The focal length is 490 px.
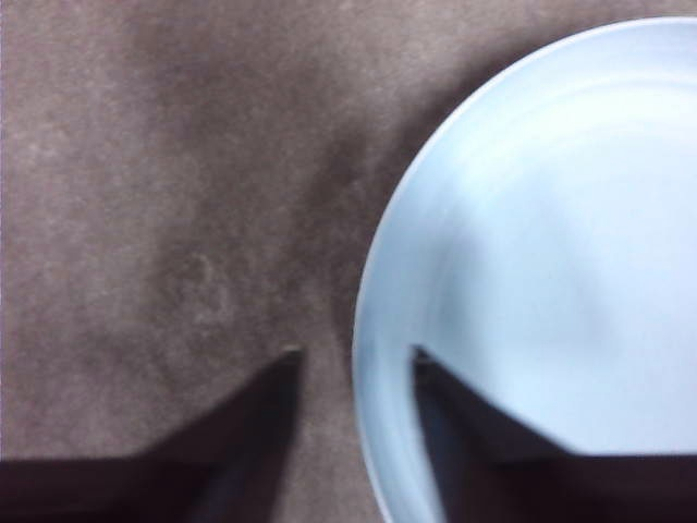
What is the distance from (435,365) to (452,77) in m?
0.108

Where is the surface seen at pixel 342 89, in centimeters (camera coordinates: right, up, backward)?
(-0.5, 6.0, -17.3)

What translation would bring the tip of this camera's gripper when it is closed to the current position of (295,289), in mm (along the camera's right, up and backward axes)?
(-20, 18, -32)

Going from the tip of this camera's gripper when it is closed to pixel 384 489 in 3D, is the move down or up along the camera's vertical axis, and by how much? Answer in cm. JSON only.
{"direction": "down", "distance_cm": 3.6}

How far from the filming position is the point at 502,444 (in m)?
0.082

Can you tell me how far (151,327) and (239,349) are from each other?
0.095ft

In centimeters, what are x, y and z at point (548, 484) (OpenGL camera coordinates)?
(2.3, -2.7, -6.1)

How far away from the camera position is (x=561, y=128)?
0.539ft

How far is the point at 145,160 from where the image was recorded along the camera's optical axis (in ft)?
0.550

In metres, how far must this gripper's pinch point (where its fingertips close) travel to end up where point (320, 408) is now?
0.037

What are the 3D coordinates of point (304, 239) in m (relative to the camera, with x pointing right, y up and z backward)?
(-0.018, 0.008, -0.167)

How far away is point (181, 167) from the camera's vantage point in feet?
0.551

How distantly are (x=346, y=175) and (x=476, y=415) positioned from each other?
100mm

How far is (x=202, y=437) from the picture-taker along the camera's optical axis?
0.280 ft

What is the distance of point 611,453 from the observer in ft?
0.520

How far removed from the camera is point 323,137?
171mm

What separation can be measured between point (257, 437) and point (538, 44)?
0.163 meters

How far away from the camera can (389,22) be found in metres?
0.177

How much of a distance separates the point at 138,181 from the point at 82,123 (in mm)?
28

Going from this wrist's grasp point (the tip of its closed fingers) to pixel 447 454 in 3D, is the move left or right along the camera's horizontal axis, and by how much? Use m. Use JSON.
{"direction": "right", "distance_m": 0.018}

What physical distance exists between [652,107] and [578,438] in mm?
112

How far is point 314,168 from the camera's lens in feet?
0.557
